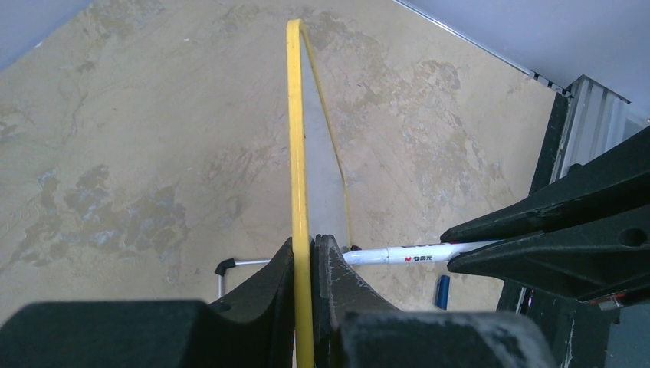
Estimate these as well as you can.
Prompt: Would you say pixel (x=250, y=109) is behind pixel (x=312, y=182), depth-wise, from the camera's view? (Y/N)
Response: Y

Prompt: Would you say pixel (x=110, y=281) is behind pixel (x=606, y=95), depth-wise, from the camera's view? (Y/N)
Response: N

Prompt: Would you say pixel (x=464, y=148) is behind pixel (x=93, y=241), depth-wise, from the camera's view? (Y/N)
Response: Y

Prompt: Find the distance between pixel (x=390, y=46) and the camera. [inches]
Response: 21.6 inches

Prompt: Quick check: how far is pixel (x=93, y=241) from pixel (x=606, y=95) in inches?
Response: 33.1 inches

